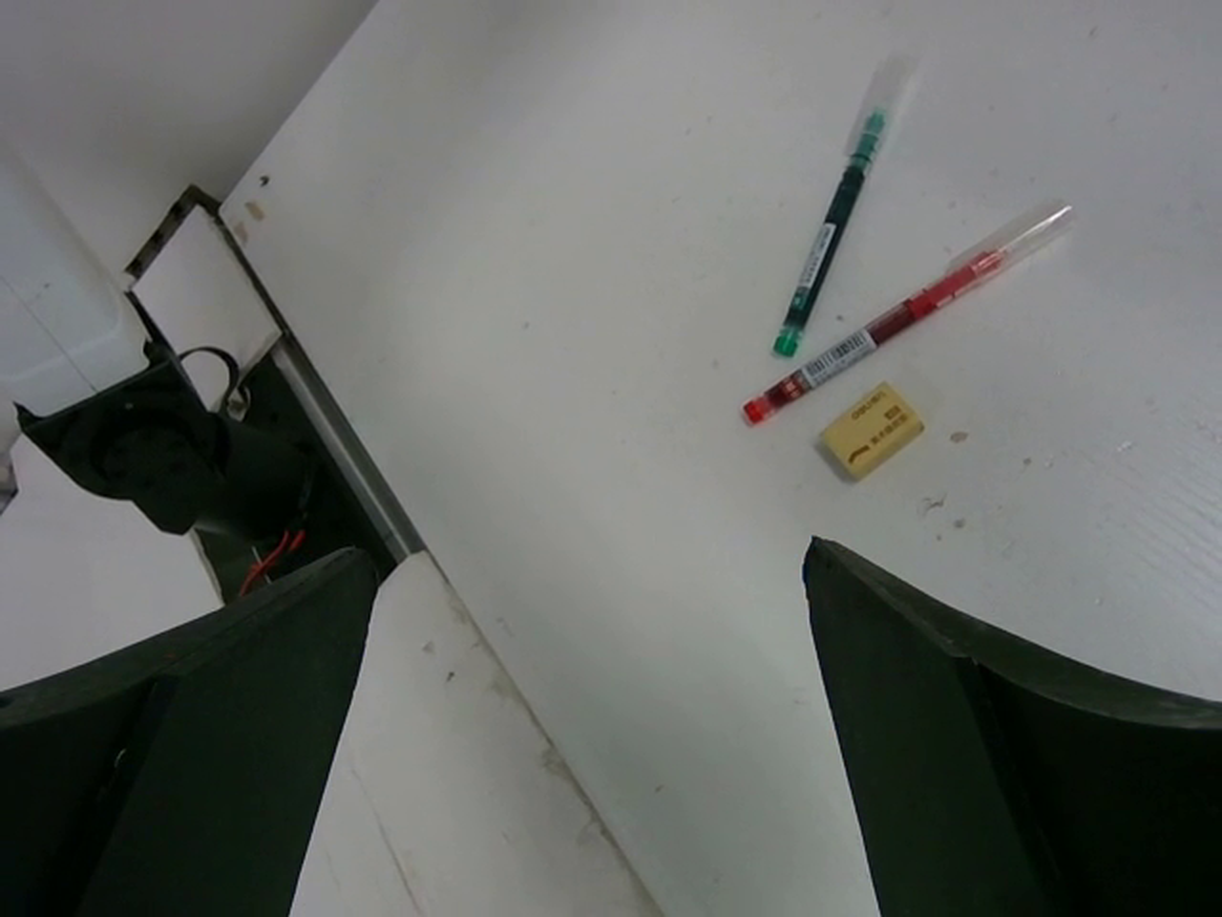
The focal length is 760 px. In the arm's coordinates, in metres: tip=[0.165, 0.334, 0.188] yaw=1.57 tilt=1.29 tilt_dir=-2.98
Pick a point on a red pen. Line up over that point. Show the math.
Red pen: pixel (1037, 228)
Going straight down, the gripper lands at: (810, 654)
Gap right in the image ≈ 0.106 m
Gap up in the image ≈ 0.149 m
Image right, in the arm's axes = (cos(yaw), sin(yaw)) = (cos(1.57), sin(1.57)) = (0.001, 1.000)
Image up, in the arm's axes = (-sin(yaw), cos(yaw)) = (-1.000, 0.001)
Move = gap right × image right + gap up × image up = 0.106 × (0.001, 1.000) + 0.149 × (-1.000, 0.001) = (-0.149, 0.106) m
Goal = tip + move = (0.165, 0.334) + (-0.149, 0.106) = (0.016, 0.440) m
Length of the move = √((-0.149)² + 0.106²) = 0.183 m
Lined up to begin with (within 0.02 m)? 0.183 ≥ 0.02, so no
